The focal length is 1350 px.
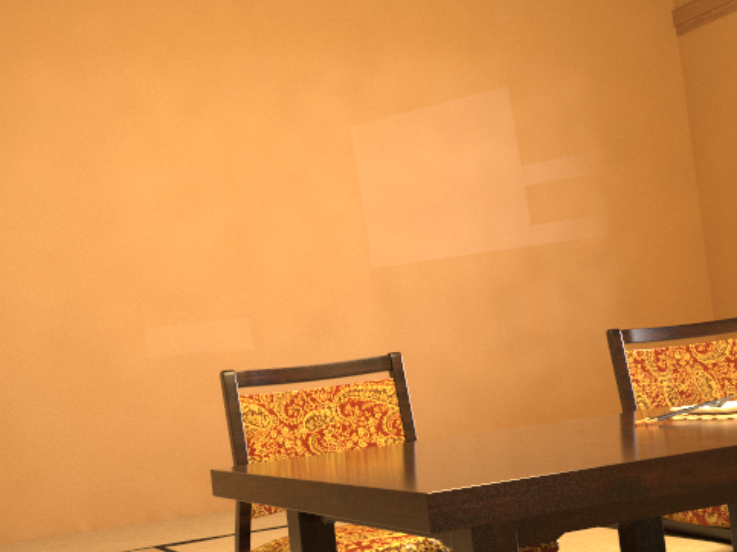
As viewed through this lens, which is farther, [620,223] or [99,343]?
[620,223]

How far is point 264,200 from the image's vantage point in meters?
5.64

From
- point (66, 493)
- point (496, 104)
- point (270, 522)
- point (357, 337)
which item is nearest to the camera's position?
point (270, 522)

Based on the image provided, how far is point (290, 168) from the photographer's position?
570 centimetres

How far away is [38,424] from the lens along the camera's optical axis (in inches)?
205

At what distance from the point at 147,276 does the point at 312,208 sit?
765mm

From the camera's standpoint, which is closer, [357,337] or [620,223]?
[357,337]

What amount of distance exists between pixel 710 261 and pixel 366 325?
179 cm

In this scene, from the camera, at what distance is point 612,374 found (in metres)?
6.20

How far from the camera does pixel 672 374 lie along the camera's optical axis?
3799 millimetres

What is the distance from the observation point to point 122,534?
5000mm

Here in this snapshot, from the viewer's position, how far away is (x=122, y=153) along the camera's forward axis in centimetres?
544

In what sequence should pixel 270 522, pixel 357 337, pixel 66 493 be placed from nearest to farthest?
pixel 270 522 → pixel 66 493 → pixel 357 337

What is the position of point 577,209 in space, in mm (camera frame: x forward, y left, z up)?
(6211, -964, 306)

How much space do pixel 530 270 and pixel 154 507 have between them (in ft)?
6.45

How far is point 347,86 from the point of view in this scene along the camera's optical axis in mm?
5837

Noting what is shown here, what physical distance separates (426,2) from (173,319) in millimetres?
1836

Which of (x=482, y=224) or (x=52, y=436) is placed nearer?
(x=52, y=436)

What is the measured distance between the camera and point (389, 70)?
5923 mm

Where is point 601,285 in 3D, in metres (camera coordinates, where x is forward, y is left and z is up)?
(6.22, -1.08, -0.05)

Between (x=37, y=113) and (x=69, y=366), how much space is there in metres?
1.00

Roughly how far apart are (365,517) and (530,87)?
453cm

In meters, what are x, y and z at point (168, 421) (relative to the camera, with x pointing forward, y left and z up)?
(5.40, 0.79, -0.58)
